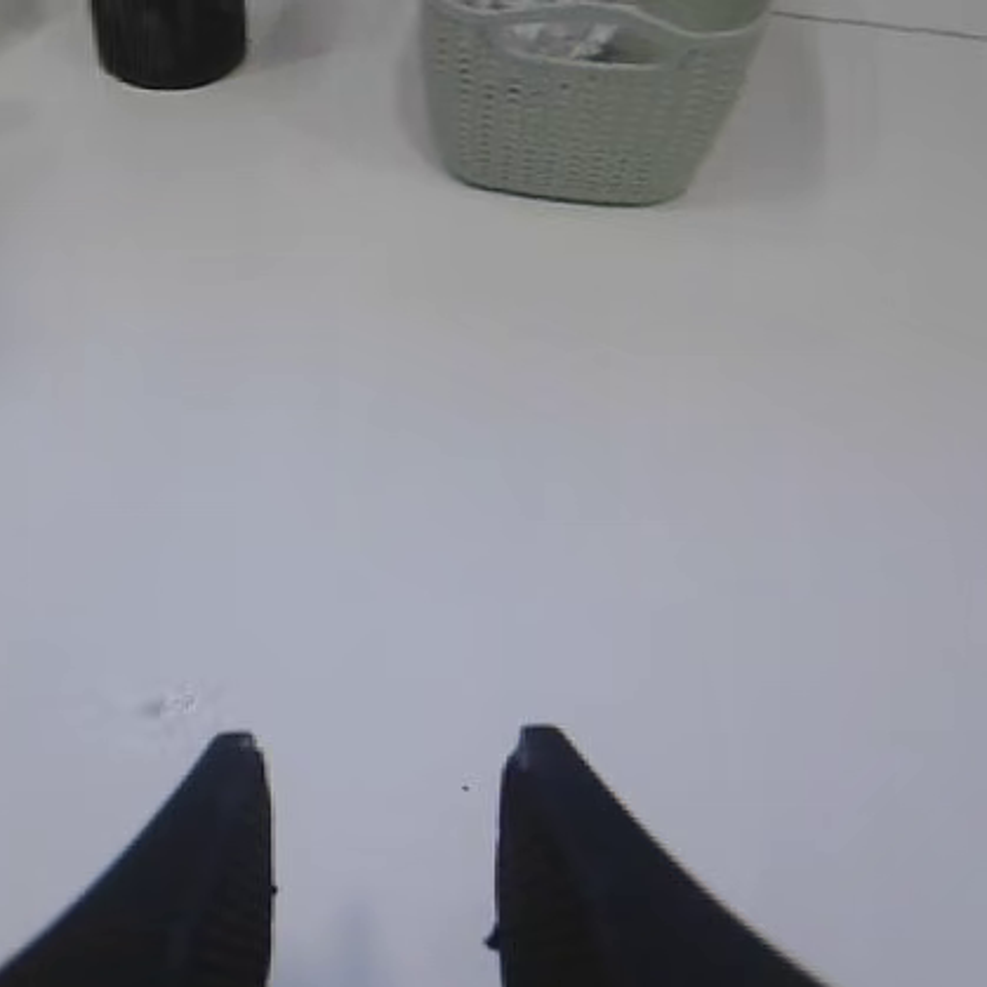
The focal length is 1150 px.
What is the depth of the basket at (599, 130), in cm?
49.9
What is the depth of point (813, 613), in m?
0.398
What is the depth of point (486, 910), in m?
0.332
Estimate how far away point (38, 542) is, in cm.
41.3
